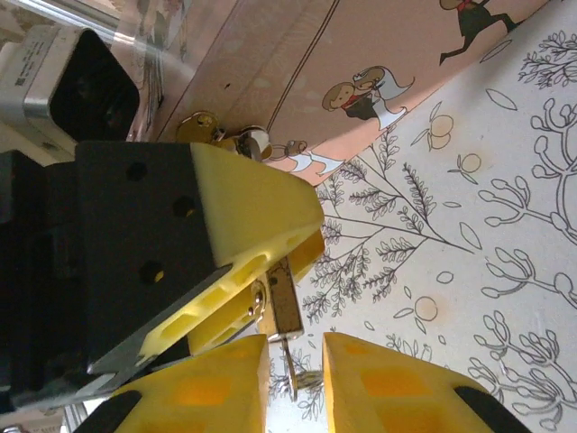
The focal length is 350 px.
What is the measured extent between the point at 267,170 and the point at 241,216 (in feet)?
0.06

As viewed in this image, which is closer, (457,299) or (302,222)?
(302,222)

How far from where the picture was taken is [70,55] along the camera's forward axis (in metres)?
0.12

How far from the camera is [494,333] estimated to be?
0.11 m

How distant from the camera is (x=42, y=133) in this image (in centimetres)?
12.2

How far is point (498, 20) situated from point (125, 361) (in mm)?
152

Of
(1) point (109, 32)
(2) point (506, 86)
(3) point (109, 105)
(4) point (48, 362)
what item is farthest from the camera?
(1) point (109, 32)

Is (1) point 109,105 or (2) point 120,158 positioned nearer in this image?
(2) point 120,158

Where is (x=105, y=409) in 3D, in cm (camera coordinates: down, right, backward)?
(3.2, -3.1, -5.8)

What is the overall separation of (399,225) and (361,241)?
0.02m

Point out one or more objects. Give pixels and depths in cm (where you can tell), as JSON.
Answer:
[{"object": "tiny padlock", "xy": [281, 311], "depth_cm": 9.8}, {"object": "key", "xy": [291, 367]}]

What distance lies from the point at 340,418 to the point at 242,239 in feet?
0.14

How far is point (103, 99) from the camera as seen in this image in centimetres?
13.8

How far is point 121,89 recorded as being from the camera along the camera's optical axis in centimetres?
14.8

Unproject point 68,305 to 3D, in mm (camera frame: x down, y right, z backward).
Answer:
(23, -57, -89)

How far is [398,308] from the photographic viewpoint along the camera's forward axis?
139mm

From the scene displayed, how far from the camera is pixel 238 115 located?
137 mm

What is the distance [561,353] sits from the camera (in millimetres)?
97
